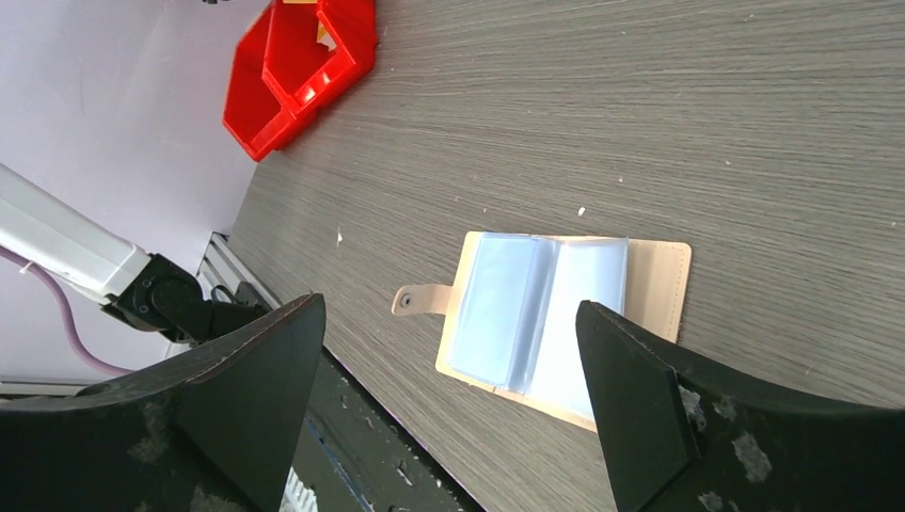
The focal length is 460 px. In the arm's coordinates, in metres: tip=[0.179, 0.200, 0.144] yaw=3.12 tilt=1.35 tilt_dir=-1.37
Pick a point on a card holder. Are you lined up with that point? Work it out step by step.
Card holder: pixel (555, 309)
Spot straight below the gripper: (631, 360)
Gap right in the picture ≈ -0.037 m
Gap up in the picture ≈ 0.032 m
Picture right, in the arm's axes = (cos(yaw), sin(yaw)) = (cos(3.12), sin(3.12)) = (-1.000, 0.022)
Picture up, in the arm's axes = (-sin(yaw), cos(yaw)) = (-0.022, -1.000)
Move = gap right * picture right + gap up * picture up = -0.037 * (-1.000, 0.022) + 0.032 * (-0.022, -1.000) = (0.036, -0.033) m
Target = tip + move = (0.179, 0.200) + (0.036, -0.033) = (0.215, 0.167) m
Length of the move = sqrt(0.036^2 + (-0.033)^2) = 0.049 m
Lined up (within 0.02 m)? 0.049 >= 0.02, so no
